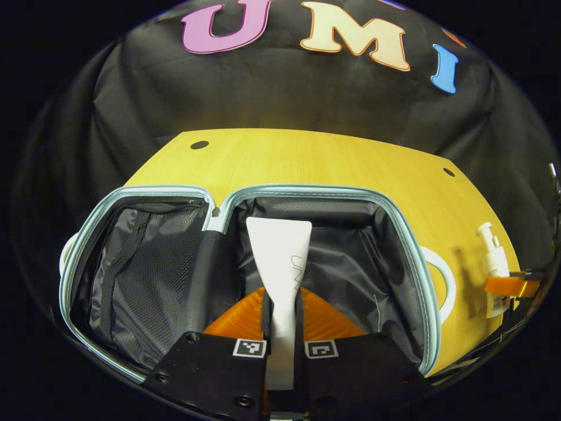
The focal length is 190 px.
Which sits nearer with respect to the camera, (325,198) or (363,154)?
(325,198)

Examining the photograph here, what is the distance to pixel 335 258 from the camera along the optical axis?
9.14 inches

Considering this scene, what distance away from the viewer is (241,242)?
23.4 centimetres

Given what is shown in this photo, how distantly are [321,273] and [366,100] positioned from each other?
0.600 metres

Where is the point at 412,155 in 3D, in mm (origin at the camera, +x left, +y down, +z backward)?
(-480, -231, -534)

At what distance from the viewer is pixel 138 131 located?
48.4 cm

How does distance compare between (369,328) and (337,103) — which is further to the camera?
(337,103)

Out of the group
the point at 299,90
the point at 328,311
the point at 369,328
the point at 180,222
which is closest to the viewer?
the point at 328,311

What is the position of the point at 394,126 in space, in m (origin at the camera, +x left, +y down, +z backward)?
(-0.412, -0.352, -0.527)

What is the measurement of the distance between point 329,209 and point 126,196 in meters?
0.319

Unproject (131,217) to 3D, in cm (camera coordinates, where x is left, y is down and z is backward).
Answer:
(23.5, 1.1, -22.6)

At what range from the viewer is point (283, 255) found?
131mm

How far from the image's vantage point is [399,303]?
0.524 feet

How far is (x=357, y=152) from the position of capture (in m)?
0.492

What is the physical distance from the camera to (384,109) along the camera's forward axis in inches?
18.87

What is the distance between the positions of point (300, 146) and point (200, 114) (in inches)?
14.38

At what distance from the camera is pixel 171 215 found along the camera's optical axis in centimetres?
23.5

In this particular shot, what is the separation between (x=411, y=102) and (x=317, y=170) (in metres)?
0.502

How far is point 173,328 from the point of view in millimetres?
128

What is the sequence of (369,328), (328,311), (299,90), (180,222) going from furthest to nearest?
(299,90) → (180,222) → (369,328) → (328,311)

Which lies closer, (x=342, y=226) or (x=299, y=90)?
(x=342, y=226)

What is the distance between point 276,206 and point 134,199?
0.758 feet

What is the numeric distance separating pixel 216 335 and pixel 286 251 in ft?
0.271
